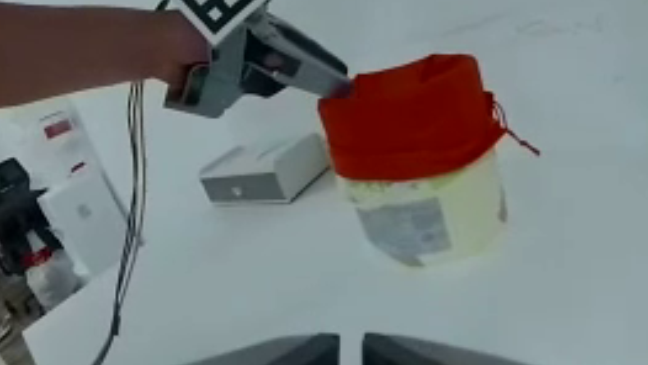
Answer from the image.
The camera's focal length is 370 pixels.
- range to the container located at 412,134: 33 centimetres.
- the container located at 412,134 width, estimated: 16 centimetres.
